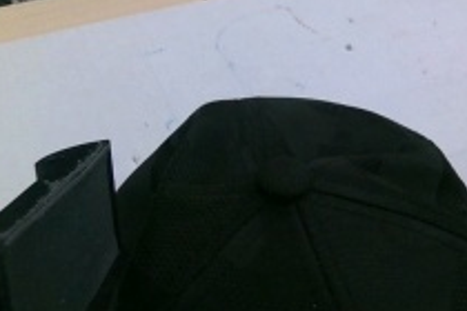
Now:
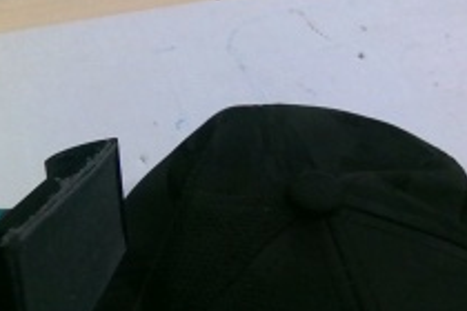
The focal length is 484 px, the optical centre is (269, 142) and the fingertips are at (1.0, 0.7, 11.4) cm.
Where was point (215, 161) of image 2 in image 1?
[190, 154]
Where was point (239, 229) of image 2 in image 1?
[210, 218]
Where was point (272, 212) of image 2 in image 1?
[242, 199]
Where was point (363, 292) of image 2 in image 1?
[331, 271]
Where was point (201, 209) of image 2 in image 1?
[174, 200]
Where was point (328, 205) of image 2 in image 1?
[296, 190]
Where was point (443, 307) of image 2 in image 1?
[412, 284]
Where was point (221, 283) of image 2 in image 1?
[193, 269]
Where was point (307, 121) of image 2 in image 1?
[285, 111]
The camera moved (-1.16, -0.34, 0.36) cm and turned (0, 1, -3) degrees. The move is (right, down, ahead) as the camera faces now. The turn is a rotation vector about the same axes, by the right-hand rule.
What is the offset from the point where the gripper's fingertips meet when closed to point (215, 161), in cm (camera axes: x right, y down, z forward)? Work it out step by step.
In image 1: (190, 154)
Lens distortion: small
Corrected for the turn = (190, 154) rotated by (0, -1, 3) degrees = (181, 150)
Shift in x = 181 - 215 = -34 px
Pixels from centre = 181 - 269 = -88 px
Depth = (focal length · move right - pixels from centre · move ahead) / shift = (484 · (-1.16) - (-88) · 0.36) / (-34) = (-561.44 - (-31.68)) / (-34) = -529.76 / (-34) = 15.6 cm
Right of the camera = (x - centre x) · depth / focal length = (215 - 269) · 15.6 / 484 = -1.7 cm
Down from the camera = (y - centre y) · depth / focal length = (161 - 142) · 15.6 / 484 = 0.6 cm
From the fingertips = (right, down, depth) - fingertips = (-1.7, 0.6, 15.6) - (1.0, 0.7, 11.4) = (-2.7, -0.1, 4.2) cm
Would closing now pinch that exact spot? no
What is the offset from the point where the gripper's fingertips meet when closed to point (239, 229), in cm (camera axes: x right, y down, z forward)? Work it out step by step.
In image 1: (210, 218)
Lens distortion: small
Corrected for the turn = (210, 218) rotated by (0, -1, 3) degrees = (198, 215)
Shift in x = 198 - 239 = -41 px
Pixels from centre = 198 - 269 = -71 px
Depth = (focal length · move right - pixels from centre · move ahead) / shift = (484 · (-1.16) - (-71) · 0.36) / (-41) = (-561.44 - (-25.56)) / (-41) = -535.88 / (-41) = 13.1 cm
Right of the camera = (x - centre x) · depth / focal length = (239 - 269) · 13.1 / 484 = -0.8 cm
Down from the camera = (y - centre y) · depth / focal length = (229 - 142) · 13.1 / 484 = 2.4 cm
From the fingertips = (right, down, depth) - fingertips = (-0.8, 2.4, 13.1) - (1.0, 0.7, 11.4) = (-1.8, 1.7, 1.7) cm
Would closing now pinch that exact spot? no
